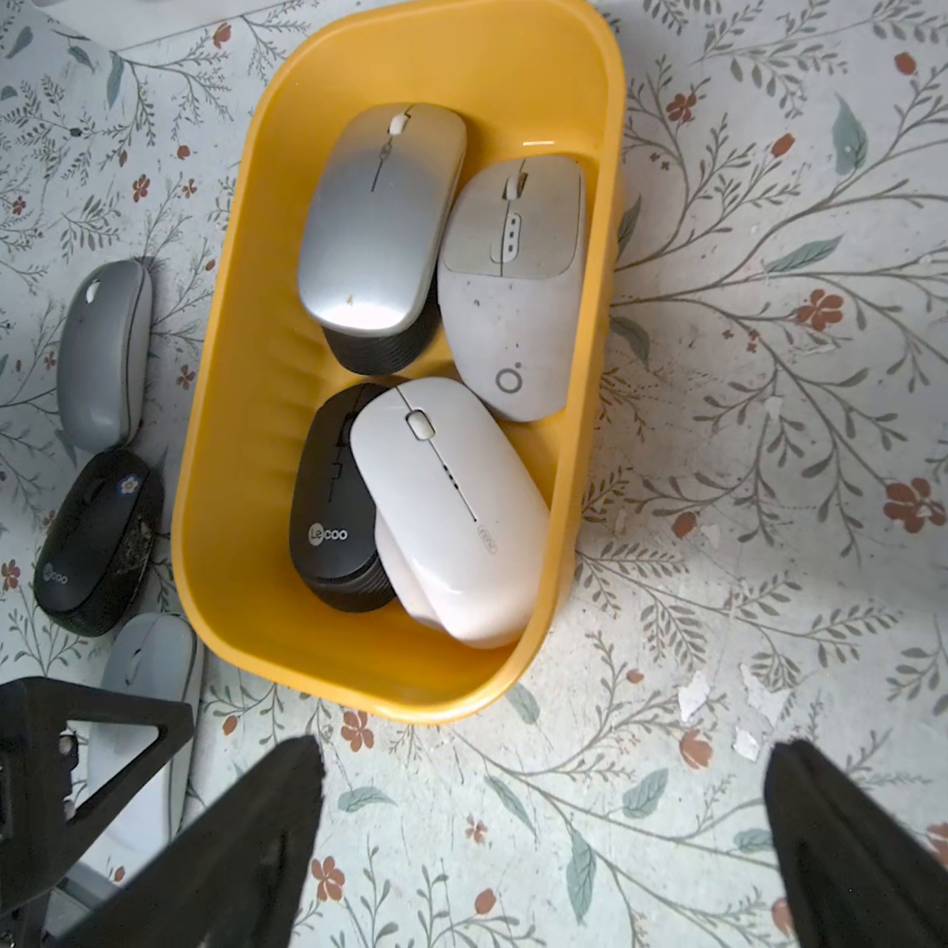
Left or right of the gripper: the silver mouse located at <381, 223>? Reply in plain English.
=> Confirmed: left.
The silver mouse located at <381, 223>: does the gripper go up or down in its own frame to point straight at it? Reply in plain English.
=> It's up.
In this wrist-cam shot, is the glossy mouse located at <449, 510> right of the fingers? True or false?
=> False.
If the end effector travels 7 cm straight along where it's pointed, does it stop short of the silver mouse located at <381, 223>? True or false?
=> True.
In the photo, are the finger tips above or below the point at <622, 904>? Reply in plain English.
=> In the photo, the finger tips are above the point at <622, 904>.
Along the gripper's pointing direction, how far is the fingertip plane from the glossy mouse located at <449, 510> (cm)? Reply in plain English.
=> 10.8 cm or so.
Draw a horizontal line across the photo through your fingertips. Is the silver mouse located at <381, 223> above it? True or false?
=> True.
